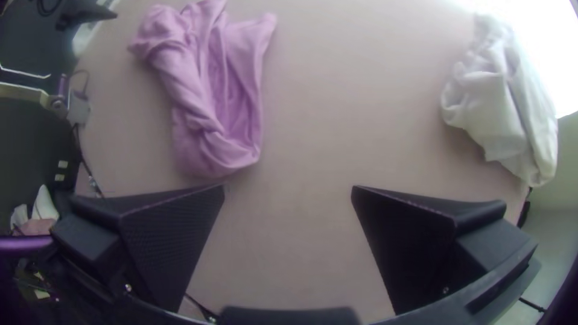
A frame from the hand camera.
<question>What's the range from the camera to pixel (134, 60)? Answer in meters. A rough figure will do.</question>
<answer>About 0.30 meters from the camera.</answer>
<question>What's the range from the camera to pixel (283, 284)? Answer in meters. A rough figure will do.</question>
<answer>About 0.24 meters from the camera.</answer>
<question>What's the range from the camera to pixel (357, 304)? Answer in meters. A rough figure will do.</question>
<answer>About 0.23 meters from the camera.</answer>
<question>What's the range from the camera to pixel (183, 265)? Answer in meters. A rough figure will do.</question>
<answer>About 0.07 meters from the camera.</answer>
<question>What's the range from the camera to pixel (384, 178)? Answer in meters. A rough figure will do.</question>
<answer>About 0.23 meters from the camera.</answer>
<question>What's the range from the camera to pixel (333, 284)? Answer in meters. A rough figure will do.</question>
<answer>About 0.23 meters from the camera.</answer>
